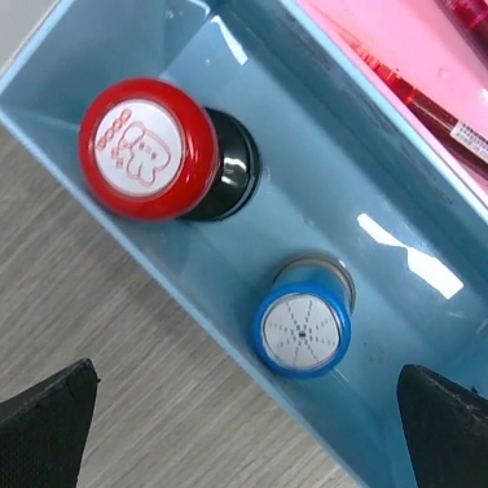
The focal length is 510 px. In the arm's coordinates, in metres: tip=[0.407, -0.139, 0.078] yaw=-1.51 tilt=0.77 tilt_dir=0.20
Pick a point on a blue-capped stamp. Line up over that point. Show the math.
Blue-capped stamp: at (299, 333)
Where the gripper would land: (252, 374)
Error right in the picture: about 0.014 m
Error up in the picture: about 0.013 m
Picture right, in the arm's axes = (cos(yaw), sin(yaw)) = (cos(-1.51), sin(-1.51)) = (0.061, -0.998)
Picture up, in the arm's axes = (-sin(yaw), cos(yaw)) = (0.998, 0.061)
Move = error right * picture right + error up * picture up = 0.014 * (0.061, -0.998) + 0.013 * (0.998, 0.061) = (0.014, -0.013) m
Goal = tip + move = (0.407, -0.139) + (0.014, -0.013) = (0.421, -0.152) m
Distance to move = sqrt(0.014^2 + (-0.013)^2) = 0.019 m
Already lined up (within 0.02 m)? 0.019 < 0.02, so yes
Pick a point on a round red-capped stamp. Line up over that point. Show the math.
Round red-capped stamp: at (149, 148)
Where the gripper would land: (252, 374)
Error right in the picture: about -0.024 m
Error up in the picture: about 0.062 m
Picture right, in the arm's axes = (cos(yaw), sin(yaw)) = (cos(-1.51), sin(-1.51)) = (0.061, -0.998)
Picture up, in the arm's axes = (-sin(yaw), cos(yaw)) = (0.998, 0.061)
Move = error right * picture right + error up * picture up = -0.024 * (0.061, -0.998) + 0.062 * (0.998, 0.061) = (0.060, 0.028) m
Goal = tip + move = (0.407, -0.139) + (0.060, 0.028) = (0.467, -0.111) m
Distance to move = sqrt(0.060^2 + 0.028^2) = 0.066 m
Already lined up (within 0.02 m)? 0.066 >= 0.02, so no
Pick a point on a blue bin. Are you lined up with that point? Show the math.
Blue bin: at (457, 329)
Where the gripper would land: (252, 374)
Error right in the picture: about 0.073 m
Error up in the picture: about 0.007 m
Picture right, in the arm's axes = (cos(yaw), sin(yaw)) = (cos(-1.51), sin(-1.51)) = (0.061, -0.998)
Picture up, in the arm's axes = (-sin(yaw), cos(yaw)) = (0.998, 0.061)
Move = error right * picture right + error up * picture up = 0.073 * (0.061, -0.998) + 0.007 * (0.998, 0.061) = (0.011, -0.072) m
Goal = tip + move = (0.407, -0.139) + (0.011, -0.072) = (0.418, -0.211) m
Distance to move = sqrt(0.011^2 + (-0.072)^2) = 0.073 m
Lined up (within 0.02 m)? 0.073 >= 0.02, so no
